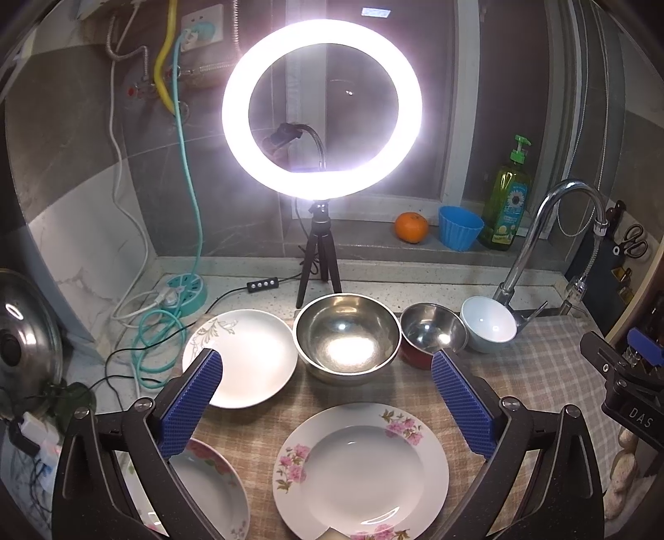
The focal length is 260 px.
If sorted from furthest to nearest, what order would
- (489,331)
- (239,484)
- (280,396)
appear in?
(489,331)
(280,396)
(239,484)

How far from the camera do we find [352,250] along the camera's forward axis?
0.54 metres

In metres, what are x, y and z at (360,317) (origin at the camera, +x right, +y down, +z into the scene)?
(0.050, 0.062, 0.382)

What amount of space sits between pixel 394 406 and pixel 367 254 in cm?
32.2

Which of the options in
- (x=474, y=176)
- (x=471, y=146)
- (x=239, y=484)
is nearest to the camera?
(x=239, y=484)

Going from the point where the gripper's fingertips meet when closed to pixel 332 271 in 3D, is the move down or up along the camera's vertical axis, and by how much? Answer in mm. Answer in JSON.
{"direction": "up", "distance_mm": 44}

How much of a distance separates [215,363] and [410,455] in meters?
0.27

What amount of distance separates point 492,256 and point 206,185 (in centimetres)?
65.8

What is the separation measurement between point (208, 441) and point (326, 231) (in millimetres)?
365

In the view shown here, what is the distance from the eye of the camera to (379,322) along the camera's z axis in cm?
36.9

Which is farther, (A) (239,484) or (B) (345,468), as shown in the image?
(B) (345,468)

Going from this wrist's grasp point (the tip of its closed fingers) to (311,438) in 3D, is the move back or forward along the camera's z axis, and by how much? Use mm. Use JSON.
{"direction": "forward", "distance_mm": 129}

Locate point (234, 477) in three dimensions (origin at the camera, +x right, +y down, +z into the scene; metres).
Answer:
(-0.105, 0.226, 0.205)

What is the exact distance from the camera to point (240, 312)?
0.41 m

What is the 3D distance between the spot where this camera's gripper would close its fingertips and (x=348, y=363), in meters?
0.23

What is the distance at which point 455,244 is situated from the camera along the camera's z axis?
20.16 inches

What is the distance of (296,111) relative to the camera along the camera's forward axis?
1.484 ft

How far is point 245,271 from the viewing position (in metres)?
0.57

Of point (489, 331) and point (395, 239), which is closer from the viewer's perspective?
point (489, 331)

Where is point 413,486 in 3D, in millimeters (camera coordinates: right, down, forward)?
(102, 250, 214)

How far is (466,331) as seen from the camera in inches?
13.50

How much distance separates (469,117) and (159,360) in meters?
0.82

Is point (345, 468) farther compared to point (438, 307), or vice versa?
point (438, 307)

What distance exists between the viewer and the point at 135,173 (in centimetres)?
42.0

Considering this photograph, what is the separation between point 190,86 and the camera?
1.053 ft

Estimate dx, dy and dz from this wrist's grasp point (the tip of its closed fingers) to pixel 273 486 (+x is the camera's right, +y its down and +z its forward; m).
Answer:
(-0.059, 0.195, 0.075)

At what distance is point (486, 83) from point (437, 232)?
1.346 feet
